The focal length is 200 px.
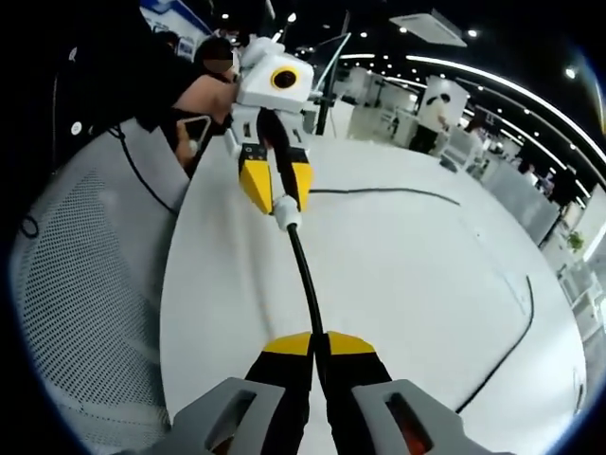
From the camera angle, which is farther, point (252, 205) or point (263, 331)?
point (252, 205)

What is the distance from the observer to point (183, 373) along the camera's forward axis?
116mm

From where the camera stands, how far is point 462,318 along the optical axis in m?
0.198

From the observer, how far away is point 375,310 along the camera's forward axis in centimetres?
19.9

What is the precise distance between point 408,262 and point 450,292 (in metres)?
0.081

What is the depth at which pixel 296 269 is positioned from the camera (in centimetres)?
22.4

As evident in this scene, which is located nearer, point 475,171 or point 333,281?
point 333,281

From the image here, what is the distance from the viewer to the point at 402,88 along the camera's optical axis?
3941 mm

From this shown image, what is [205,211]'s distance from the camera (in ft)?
0.882

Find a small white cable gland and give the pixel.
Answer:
(290, 219)

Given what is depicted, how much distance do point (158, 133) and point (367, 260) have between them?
1.323 feet

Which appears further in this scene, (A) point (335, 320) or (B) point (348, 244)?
(B) point (348, 244)

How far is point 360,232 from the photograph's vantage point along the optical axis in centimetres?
28.9

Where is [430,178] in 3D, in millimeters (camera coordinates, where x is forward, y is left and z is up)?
(544, -383, 180)

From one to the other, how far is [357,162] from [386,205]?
7.53 inches

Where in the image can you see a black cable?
(304, 274)

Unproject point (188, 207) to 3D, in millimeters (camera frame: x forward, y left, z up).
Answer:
(271, 191, 43)

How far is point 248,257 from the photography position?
0.225 m

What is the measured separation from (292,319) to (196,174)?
334mm
